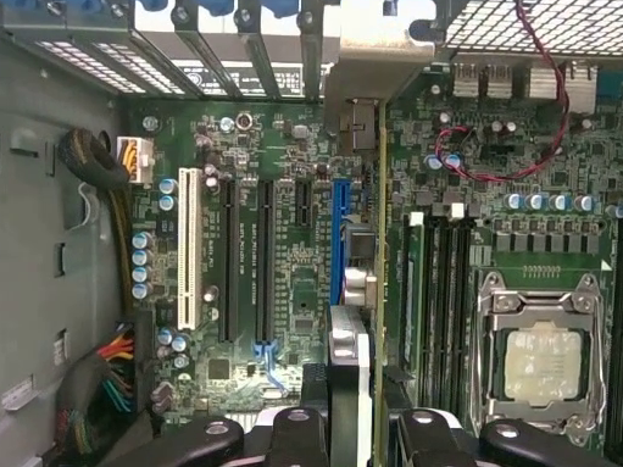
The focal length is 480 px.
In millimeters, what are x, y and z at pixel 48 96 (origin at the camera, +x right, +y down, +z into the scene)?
(-106, -55, 196)

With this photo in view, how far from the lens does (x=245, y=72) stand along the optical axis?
0.212 metres

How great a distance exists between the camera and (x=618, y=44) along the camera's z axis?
0.207 m

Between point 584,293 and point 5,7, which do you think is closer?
point 5,7

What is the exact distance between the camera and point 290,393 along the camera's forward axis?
272 mm

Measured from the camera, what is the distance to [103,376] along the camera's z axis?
22.2cm

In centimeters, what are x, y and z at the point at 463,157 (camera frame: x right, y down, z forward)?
(8.5, -4.2, 26.3)

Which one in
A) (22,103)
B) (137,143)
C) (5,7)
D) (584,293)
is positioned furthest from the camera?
(584,293)

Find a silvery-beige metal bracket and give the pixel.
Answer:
[368, 54]

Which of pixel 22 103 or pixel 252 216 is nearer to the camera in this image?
pixel 22 103

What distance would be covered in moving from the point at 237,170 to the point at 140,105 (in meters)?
0.063

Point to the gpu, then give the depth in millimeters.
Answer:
(350,356), 128 millimeters

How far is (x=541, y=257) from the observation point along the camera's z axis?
267mm

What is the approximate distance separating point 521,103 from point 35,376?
0.260 meters

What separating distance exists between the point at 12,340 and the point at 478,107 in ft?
0.799

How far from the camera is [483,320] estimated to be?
0.883ft

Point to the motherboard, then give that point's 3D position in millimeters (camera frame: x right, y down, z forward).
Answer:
(294, 260), at (-9, 15, 269)

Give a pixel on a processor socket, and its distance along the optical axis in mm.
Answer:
(544, 363), 265 mm

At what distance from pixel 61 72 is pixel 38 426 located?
0.480 ft

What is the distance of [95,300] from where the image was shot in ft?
0.801

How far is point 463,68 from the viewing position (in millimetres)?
244
